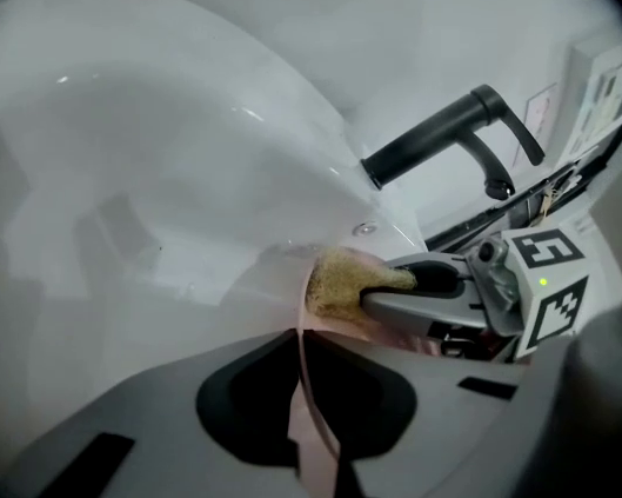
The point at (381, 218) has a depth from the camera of 202 mm.
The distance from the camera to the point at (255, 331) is 146 mm.
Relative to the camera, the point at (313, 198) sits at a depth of 139 mm.
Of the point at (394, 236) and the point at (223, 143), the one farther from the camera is the point at (394, 236).
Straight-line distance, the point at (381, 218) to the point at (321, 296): 118 mm.
